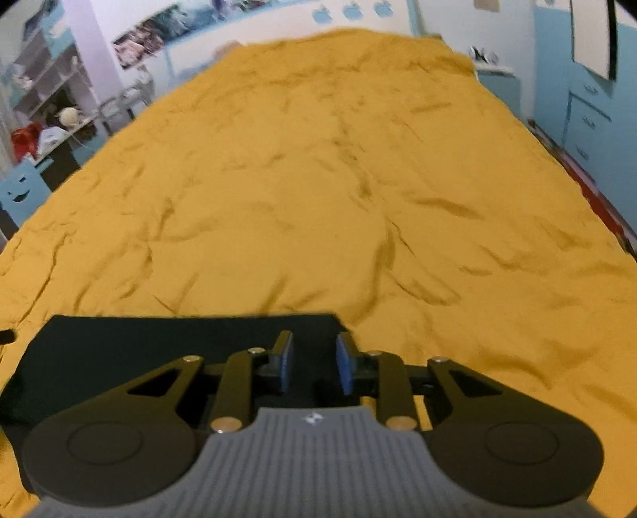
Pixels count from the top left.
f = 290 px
- Given the bedspread at pixel (319, 179) and the surface at (177, 207), return the one farther from the camera.
= surface at (177, 207)
- What's the depth to the surface at (530, 102) (mm)?
= 1345
- Tell me the distance from the viewpoint to the surface at (124, 291). [mm]
= 362
- What is the Euclidean distance between the surface at (177, 207) and the bedspread at pixel (319, 179) (mm)?
= 262
